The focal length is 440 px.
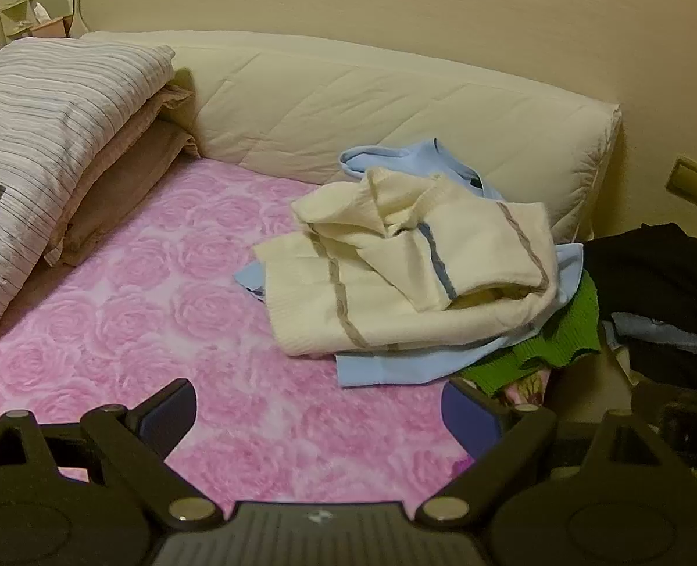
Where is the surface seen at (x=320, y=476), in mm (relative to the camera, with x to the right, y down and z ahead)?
(-31, 233, 489)

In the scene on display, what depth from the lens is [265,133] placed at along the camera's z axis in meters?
0.847

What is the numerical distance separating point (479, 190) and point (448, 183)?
0.359 feet

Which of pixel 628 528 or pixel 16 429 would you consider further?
pixel 16 429

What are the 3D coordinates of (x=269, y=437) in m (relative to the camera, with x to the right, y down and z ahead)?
(-0.099, 0.197, 0.524)

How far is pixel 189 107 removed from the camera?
876mm

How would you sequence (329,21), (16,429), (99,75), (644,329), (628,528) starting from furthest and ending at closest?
(329,21)
(99,75)
(644,329)
(16,429)
(628,528)

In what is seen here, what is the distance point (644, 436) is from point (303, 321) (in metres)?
0.531

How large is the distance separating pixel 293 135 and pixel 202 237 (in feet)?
0.886

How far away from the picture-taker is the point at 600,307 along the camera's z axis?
0.595 m

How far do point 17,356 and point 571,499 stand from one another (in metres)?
0.795

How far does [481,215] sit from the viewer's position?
604 mm

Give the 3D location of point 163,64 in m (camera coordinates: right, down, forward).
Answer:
(-0.375, -0.456, 0.761)

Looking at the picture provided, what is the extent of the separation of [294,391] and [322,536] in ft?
1.745

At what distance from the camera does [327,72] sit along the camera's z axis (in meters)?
0.763

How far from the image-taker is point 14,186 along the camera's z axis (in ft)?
1.868

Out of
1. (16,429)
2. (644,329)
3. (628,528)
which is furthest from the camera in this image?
(644,329)

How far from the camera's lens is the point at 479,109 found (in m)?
0.705

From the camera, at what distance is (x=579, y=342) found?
554 millimetres

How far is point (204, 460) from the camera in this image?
49.4cm

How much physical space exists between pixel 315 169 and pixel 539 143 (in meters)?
0.436

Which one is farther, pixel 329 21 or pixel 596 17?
pixel 329 21

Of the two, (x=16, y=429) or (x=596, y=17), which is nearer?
(x=16, y=429)
